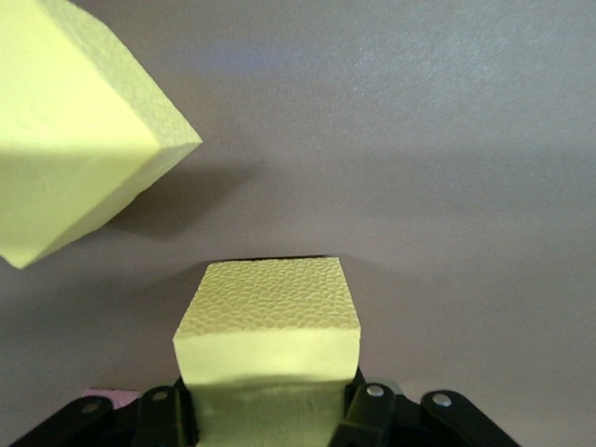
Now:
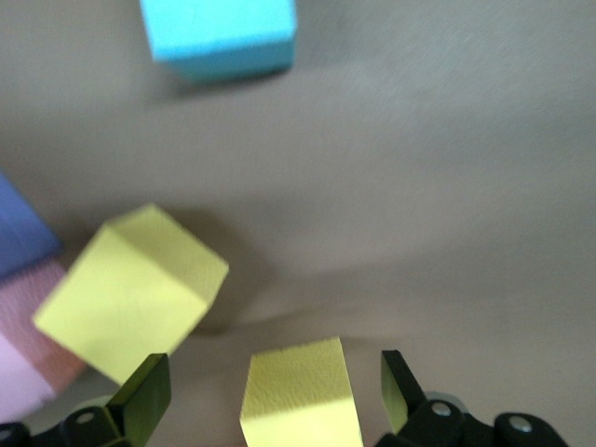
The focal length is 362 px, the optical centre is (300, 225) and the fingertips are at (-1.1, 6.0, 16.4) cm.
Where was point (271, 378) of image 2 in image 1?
[232, 290]
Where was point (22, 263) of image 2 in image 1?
out of view
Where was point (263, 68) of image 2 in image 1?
out of view
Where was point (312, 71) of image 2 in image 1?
out of view
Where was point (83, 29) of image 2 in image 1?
out of view
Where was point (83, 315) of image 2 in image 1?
out of view
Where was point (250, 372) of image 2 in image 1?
[202, 282]
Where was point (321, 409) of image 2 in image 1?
[307, 333]
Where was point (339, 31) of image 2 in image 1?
out of view
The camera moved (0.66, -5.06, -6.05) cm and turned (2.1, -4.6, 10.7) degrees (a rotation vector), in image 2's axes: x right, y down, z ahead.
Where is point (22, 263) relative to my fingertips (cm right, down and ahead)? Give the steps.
Match in image 1: out of view, so can't triangulate
Depth ≈ 19.1 cm
Right of the camera = (x - centre x) * depth / focal length = (22 - 300) * 19.1 / 362 = -14.7 cm
Down from the camera = (y - centre y) * depth / focal length = (263 - 225) * 19.1 / 362 = 2.0 cm
Offset = (right, down, depth) - fingertips = (-14.7, 2.0, 19.1) - (-1.1, 6.0, 16.4) = (-13.6, -4.0, 2.7) cm
If I closed now, would that point be between the fingertips? no
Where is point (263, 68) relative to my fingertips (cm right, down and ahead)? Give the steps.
Match in image 1: out of view, so can't triangulate
Depth ≈ 18.9 cm
Right of the camera = (x - centre x) * depth / focal length = (263 - 300) * 18.9 / 362 = -1.9 cm
Down from the camera = (y - centre y) * depth / focal length = (68 - 225) * 18.9 / 362 = -8.2 cm
Offset = (right, down, depth) - fingertips = (-1.9, -8.2, 18.9) - (-1.1, 6.0, 16.4) = (-0.8, -14.2, 2.5) cm
If I closed now, would that point be between the fingertips? no
